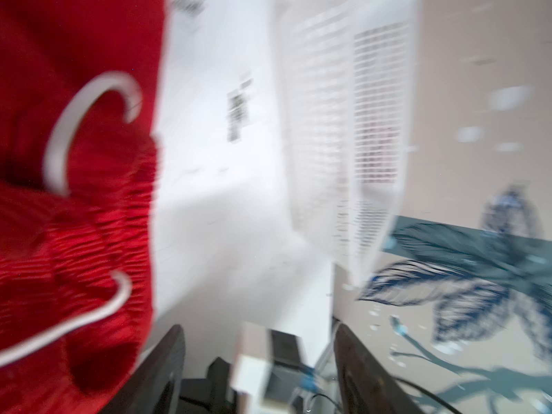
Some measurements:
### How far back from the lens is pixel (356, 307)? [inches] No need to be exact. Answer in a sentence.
Pixel (356, 307) has a depth from the camera of 24 inches.

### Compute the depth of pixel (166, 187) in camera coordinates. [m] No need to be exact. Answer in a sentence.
From the lens, pixel (166, 187) is about 0.19 meters away.

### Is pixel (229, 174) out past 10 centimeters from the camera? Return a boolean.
true

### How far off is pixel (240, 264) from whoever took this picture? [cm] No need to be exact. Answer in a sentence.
The distance between the lens and pixel (240, 264) is 28 centimeters.

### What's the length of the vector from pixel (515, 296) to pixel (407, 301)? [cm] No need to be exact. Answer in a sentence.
distance from pixel (515, 296) to pixel (407, 301) is roughly 17 centimeters

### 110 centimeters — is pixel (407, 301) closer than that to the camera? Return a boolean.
true

